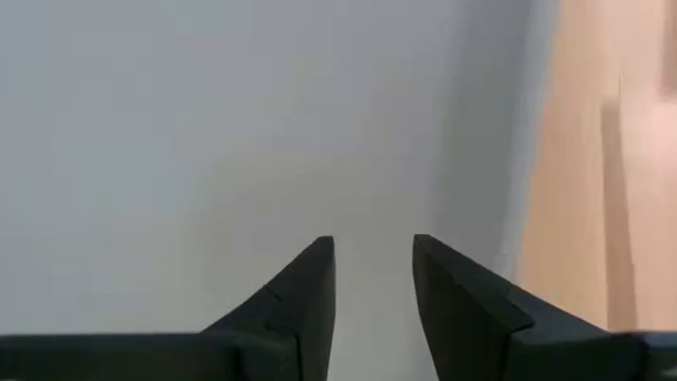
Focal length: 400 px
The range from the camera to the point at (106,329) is 7 inches.
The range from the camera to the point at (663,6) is 7 inches.
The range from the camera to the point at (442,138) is 7 inches.
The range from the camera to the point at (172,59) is 7 inches.
